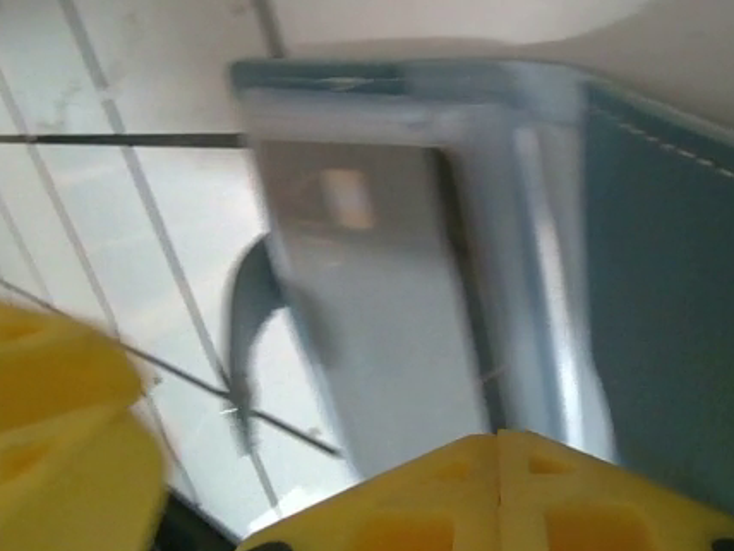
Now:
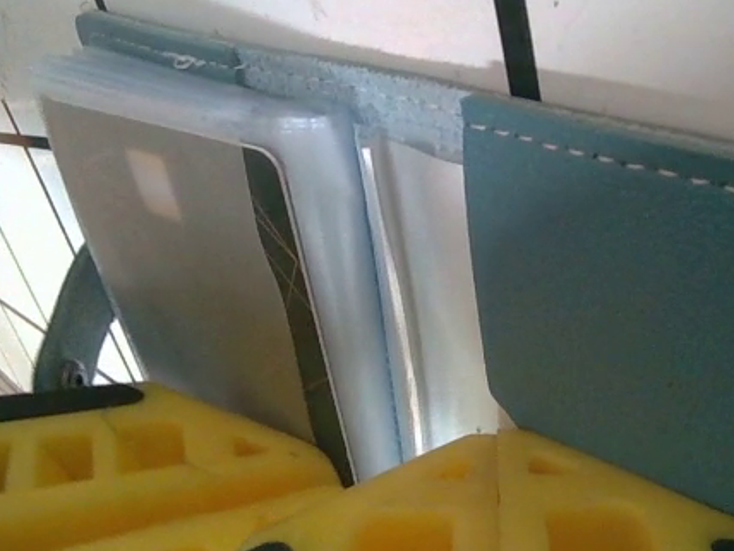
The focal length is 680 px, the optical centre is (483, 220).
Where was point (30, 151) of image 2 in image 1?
[129, 150]
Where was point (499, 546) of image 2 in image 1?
on the gripper
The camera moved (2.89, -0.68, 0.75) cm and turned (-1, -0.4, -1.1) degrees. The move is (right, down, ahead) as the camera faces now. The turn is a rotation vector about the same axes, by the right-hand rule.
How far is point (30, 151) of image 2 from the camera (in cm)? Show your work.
Match in image 1: (129, 150)
Lens distortion: small
With the camera's turn undone = (129, 150) rotated by (1, 0.4, 1.1) degrees = (136, 132)
Parallax in x = 136 − 30 = 106 px
Pixels from centre = 136 − 483 = -347 px
Depth = (focal length × move right − pixels from centre × move ahead) ÷ parallax = (680 × 2.89 − (-347) × 0.75) ÷ 106 = (1965.2 − (-260.25)) ÷ 106 = 2225.45 ÷ 106 = 21.0 cm
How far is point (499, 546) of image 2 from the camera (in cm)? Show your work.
Match in image 1: it moves with the camera, so can't triangulate
Estimated depth ≈ 6.2 cm
